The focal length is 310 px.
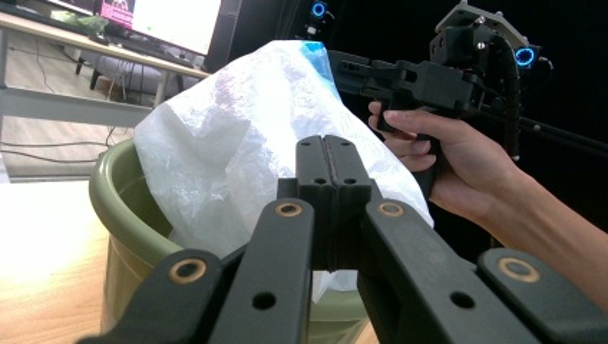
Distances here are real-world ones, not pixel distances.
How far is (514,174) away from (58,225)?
1.671ft

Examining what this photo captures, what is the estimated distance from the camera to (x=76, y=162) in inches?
70.88

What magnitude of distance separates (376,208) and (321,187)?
16 millimetres

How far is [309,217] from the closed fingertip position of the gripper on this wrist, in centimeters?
3.6

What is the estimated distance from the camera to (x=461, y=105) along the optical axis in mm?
239

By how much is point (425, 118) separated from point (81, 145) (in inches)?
92.88

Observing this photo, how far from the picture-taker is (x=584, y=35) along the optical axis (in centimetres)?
91.1

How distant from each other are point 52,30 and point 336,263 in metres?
1.65

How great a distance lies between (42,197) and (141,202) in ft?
1.07

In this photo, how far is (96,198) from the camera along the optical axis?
5.69 inches

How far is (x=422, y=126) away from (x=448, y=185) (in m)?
0.06

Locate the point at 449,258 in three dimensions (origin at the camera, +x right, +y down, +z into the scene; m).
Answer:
(0.028, 0.017, 0.060)

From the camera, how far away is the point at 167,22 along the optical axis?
172.4 cm

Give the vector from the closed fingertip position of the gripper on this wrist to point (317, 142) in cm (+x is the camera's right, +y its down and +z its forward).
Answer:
(0.1, -0.7, 1.6)

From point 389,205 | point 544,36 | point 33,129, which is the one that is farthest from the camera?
point 33,129

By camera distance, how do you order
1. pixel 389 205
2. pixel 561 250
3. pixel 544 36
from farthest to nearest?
pixel 544 36 → pixel 561 250 → pixel 389 205

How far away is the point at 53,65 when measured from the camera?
3567mm

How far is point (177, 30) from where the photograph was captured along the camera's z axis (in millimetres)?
1763

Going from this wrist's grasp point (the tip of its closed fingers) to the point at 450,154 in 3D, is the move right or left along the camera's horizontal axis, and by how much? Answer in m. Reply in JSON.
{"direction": "right", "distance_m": 0.115}

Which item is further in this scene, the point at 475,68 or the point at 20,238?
the point at 20,238

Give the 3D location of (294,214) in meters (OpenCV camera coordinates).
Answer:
(-0.002, 0.010, 0.077)

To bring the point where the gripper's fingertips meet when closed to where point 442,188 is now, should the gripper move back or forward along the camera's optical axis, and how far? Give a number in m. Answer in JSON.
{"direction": "forward", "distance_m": 0.159}

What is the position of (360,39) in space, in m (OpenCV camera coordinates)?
(0.261, -0.609, 1.424)

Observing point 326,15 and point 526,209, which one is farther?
point 326,15

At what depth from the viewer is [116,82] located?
2.93 metres

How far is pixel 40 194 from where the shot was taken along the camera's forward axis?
443 mm

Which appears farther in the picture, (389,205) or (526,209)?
(526,209)
